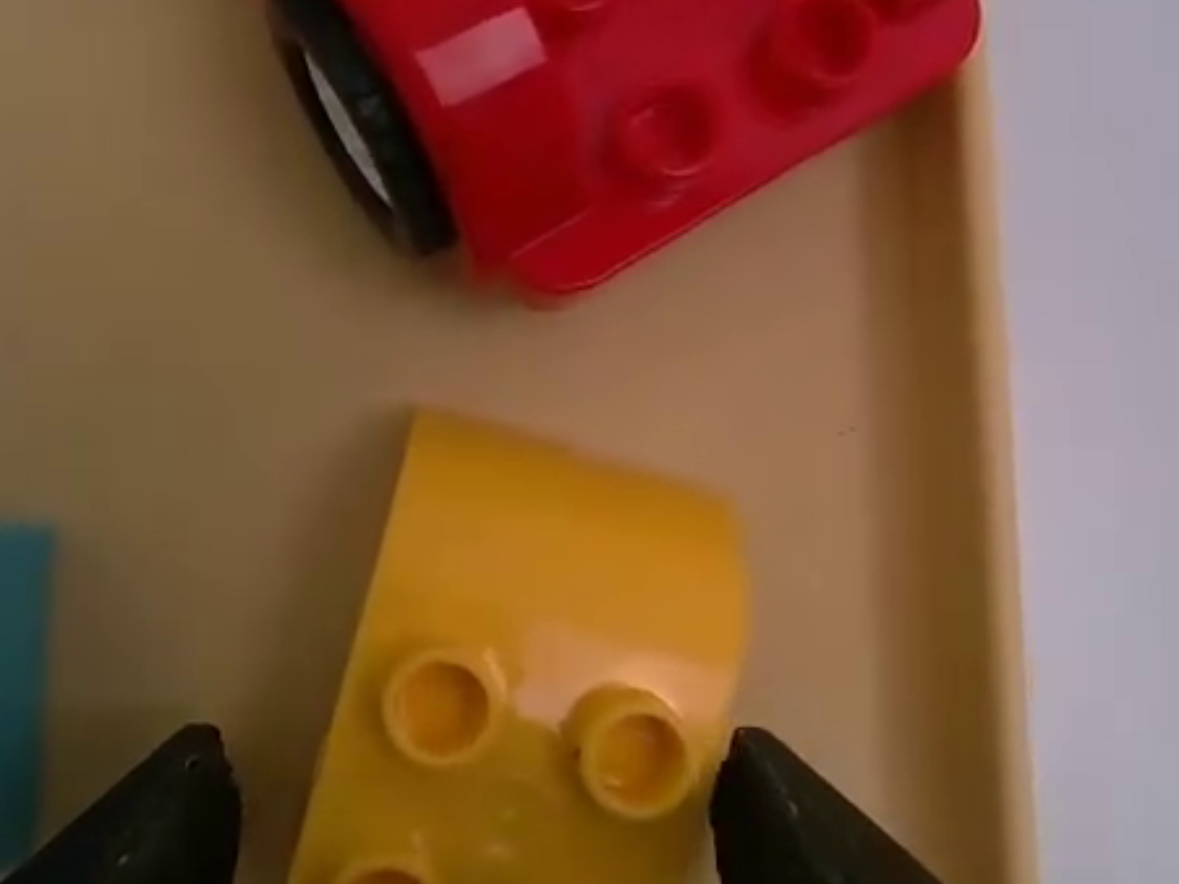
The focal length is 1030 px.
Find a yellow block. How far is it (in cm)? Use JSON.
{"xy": [505, 825], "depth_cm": 8.4}
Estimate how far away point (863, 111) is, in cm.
9.2
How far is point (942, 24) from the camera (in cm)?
9.3
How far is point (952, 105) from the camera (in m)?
0.106
